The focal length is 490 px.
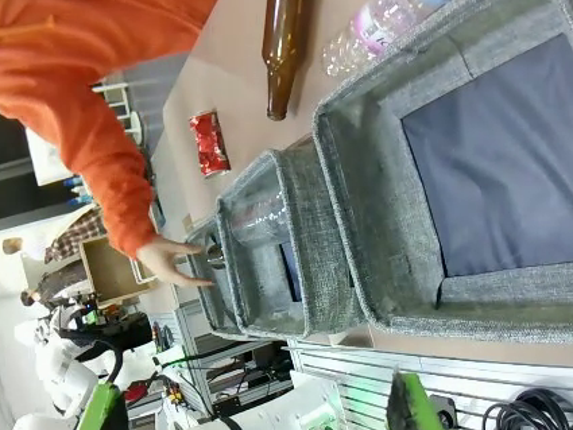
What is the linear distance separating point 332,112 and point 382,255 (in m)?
0.147

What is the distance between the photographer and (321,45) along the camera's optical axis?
1.875ft

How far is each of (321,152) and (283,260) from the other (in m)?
0.346

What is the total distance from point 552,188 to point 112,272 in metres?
2.705

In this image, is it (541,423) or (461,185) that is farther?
(541,423)

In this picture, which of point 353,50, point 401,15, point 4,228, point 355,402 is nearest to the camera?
point 401,15

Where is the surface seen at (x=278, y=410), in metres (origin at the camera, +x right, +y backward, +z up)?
(-0.013, -1.013, -0.427)

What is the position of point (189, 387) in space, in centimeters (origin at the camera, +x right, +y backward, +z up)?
(-50.1, -240.8, -89.9)

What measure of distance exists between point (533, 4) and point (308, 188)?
1.014 ft

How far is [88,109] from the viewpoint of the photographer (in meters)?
0.806

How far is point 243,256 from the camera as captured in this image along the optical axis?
2.602ft

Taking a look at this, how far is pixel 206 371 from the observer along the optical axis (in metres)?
2.391

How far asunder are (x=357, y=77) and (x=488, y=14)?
0.126 metres

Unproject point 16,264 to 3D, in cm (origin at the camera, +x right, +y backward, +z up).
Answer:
(-318.5, -516.5, -54.4)

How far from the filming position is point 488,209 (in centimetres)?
39.6

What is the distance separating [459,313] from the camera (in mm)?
398

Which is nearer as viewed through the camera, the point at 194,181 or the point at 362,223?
the point at 362,223

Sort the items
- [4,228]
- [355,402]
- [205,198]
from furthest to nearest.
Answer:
[4,228] → [205,198] → [355,402]

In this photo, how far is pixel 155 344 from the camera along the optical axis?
109.14 inches

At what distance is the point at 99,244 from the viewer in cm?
274.2

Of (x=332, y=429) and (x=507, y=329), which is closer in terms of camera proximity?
(x=507, y=329)

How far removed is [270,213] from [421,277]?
0.345 m

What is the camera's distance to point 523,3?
0.285 meters
